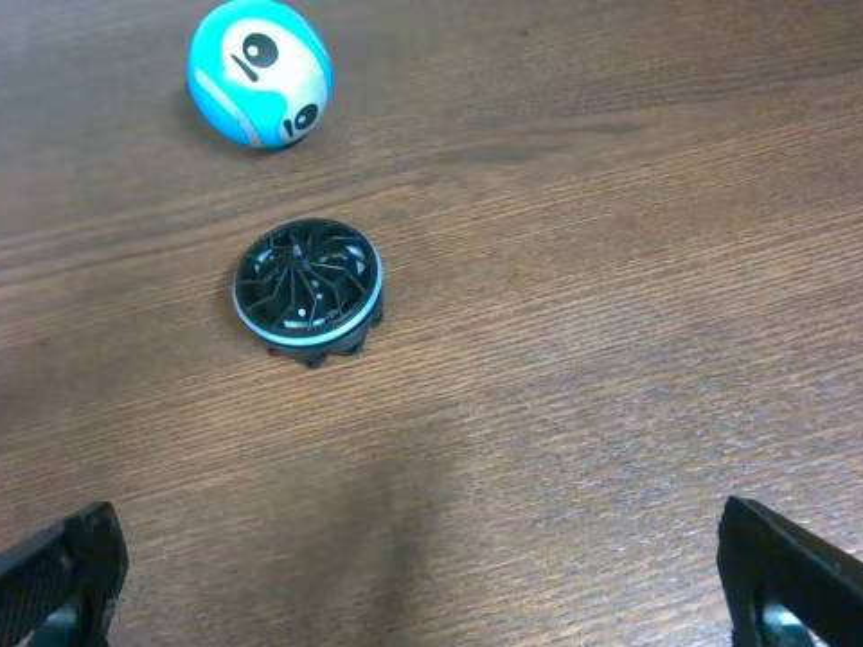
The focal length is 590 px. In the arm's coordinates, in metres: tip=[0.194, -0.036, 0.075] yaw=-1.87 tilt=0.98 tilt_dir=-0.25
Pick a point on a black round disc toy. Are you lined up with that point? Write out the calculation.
Black round disc toy: pixel (304, 288)
Where the gripper would land if it went straight down: (428, 597)
Gap right in the image ~ -0.039 m
Gap up in the image ~ 0.093 m
Image right, in the arm's axes = (cos(yaw), sin(yaw)) = (cos(-1.87), sin(-1.87)) = (-0.295, -0.956)
Image up, in the arm's axes = (-sin(yaw), cos(yaw)) = (0.956, -0.295)
Move = gap right * image right + gap up * image up = -0.039 * (-0.295, -0.956) + 0.093 * (0.956, -0.295) = (0.100, 0.010) m
New position = tip + move = (0.194, -0.036) + (0.100, 0.010) = (0.294, -0.026) m
Length of the move = sqrt(0.100**2 + 0.010**2) = 0.100 m
Lined up (within 0.02 m)? 0.100 >= 0.02, so no
